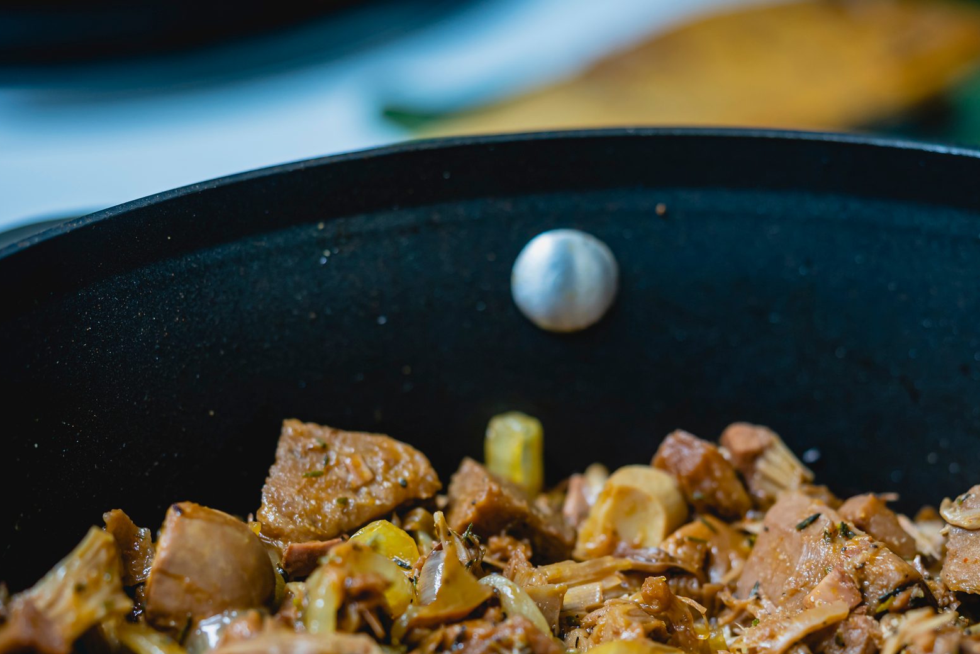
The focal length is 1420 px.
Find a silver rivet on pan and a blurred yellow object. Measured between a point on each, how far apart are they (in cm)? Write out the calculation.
Silver rivet on pan: pixel (565, 279), depth ≈ 17.2 cm
Blurred yellow object: pixel (515, 450), depth ≈ 18.0 cm
Difference across the image ≈ 2.2 cm
Depth difference = 18.0 − 17.2 = 0.8 cm
Distance = √(difference across the image² + depth difference²) = √(2.2² + 0.8²) = 2.3 cm
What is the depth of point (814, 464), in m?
0.184
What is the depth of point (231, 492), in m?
0.169
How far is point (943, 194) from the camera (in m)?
0.168
